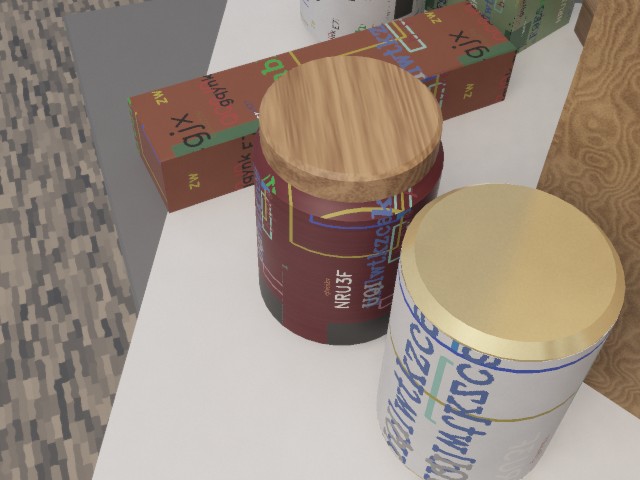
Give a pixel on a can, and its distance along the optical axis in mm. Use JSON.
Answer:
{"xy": [492, 329], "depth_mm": 254}

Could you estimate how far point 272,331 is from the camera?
382 millimetres

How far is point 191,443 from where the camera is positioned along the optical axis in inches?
13.60

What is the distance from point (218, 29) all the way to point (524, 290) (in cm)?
32.8

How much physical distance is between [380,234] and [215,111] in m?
0.143

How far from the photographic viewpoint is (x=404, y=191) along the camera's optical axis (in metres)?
0.309

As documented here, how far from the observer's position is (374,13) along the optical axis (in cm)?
48.2

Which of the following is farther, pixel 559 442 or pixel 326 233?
pixel 559 442

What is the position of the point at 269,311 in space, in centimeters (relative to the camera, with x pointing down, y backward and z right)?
(3.4, -38.9, -2.4)

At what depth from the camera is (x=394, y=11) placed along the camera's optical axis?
48.5 centimetres

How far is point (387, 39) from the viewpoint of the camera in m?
0.459

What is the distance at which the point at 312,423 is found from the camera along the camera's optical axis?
0.353 metres

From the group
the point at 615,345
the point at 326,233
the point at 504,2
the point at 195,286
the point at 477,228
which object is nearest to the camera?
the point at 477,228

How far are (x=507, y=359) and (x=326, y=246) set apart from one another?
0.299ft

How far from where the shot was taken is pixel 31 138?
1.597 meters

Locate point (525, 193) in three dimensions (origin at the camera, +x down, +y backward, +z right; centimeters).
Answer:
(-1.6, -29.1, 7.2)

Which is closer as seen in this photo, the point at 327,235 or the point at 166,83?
the point at 327,235

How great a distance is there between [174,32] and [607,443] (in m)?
0.349
